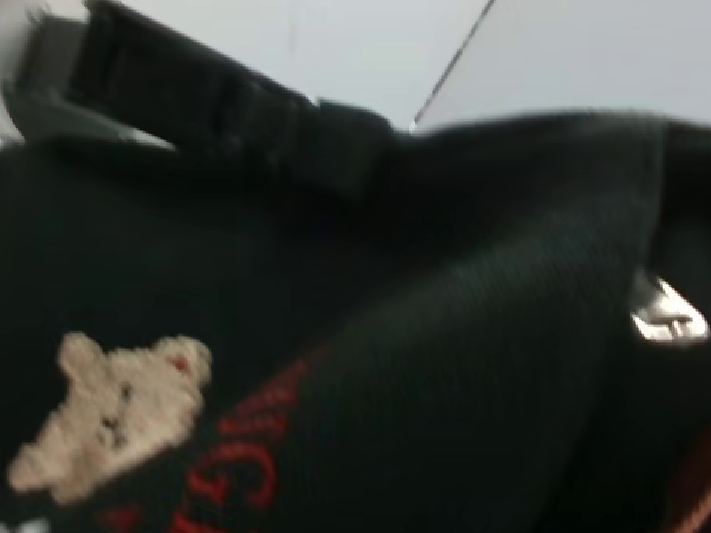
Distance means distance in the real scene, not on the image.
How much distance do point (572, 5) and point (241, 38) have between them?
307 millimetres

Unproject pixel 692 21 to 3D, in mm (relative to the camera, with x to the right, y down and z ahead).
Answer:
(277, -201, 760)

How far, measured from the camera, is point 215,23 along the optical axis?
31.21 inches

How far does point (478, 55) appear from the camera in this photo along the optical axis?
89.6cm

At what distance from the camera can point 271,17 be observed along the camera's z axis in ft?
2.679

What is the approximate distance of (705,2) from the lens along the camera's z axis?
75.9cm

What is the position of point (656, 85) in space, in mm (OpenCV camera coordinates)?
(246, -148, 752)

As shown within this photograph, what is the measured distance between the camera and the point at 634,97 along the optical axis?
0.761 meters

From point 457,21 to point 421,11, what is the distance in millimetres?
43

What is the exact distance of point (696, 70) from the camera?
2.409ft

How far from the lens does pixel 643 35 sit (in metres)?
0.785

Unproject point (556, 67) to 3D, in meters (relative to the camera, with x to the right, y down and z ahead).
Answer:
(0.181, -0.179, 0.829)

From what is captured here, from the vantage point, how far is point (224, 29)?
79.8 cm

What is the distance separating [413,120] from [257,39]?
0.186 m

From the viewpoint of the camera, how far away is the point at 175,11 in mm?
773
